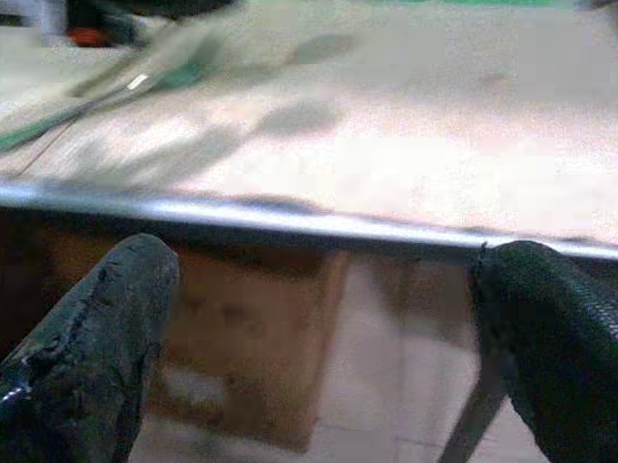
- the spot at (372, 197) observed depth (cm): 26
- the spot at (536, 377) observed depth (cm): 8
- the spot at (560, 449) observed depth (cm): 7
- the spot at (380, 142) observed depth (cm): 30
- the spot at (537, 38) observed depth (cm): 40
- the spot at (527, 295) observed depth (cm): 8
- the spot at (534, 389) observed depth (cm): 8
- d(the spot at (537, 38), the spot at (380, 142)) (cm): 22
